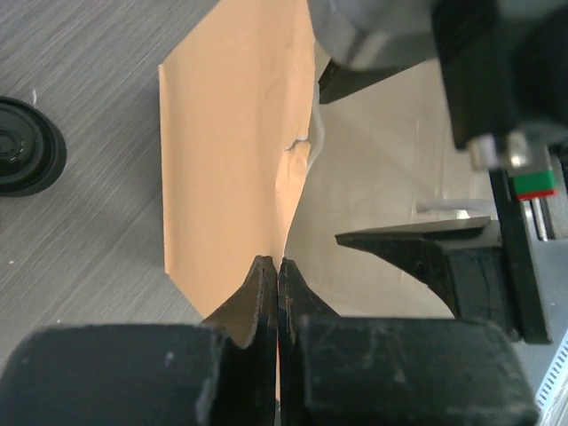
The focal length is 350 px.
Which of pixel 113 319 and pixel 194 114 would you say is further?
pixel 113 319

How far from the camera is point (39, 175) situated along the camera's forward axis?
318 mm

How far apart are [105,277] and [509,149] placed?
1.259ft

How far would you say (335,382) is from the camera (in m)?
0.031

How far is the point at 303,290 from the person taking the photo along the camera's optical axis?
9.8 centimetres

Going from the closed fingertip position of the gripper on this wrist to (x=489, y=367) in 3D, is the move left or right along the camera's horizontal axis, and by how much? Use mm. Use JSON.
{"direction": "right", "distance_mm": 22}

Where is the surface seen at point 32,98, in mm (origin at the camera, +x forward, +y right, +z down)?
(341, -250, -116)

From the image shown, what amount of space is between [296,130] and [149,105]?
11.86 inches

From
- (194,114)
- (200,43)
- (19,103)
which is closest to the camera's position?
(200,43)

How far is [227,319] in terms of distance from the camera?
0.077m

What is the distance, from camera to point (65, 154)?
34.8 centimetres

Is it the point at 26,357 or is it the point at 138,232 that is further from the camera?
the point at 138,232

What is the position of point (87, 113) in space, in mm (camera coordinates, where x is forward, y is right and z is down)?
(359, -205, -106)

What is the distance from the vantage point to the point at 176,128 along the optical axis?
31.5 cm

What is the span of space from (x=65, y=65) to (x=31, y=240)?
18.0cm

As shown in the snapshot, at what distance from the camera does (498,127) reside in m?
0.076

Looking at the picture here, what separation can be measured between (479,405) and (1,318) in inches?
16.86

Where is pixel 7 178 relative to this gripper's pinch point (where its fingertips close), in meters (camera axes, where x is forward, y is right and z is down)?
(0.152, -0.239, -0.050)

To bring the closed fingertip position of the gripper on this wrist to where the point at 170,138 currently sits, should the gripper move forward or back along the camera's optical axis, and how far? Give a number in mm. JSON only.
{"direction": "forward", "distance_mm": 184}

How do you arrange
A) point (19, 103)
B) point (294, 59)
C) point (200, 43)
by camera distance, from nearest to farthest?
point (294, 59) < point (200, 43) < point (19, 103)

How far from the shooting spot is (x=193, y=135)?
0.279 m

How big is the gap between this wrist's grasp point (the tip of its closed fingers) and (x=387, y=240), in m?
0.050

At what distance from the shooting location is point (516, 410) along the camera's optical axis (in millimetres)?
29

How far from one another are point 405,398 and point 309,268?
1.381ft

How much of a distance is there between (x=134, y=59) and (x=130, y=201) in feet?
0.506

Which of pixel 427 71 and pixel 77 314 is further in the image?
pixel 427 71

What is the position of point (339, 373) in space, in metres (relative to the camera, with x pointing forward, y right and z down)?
(0.031, 0.005, 0.014)
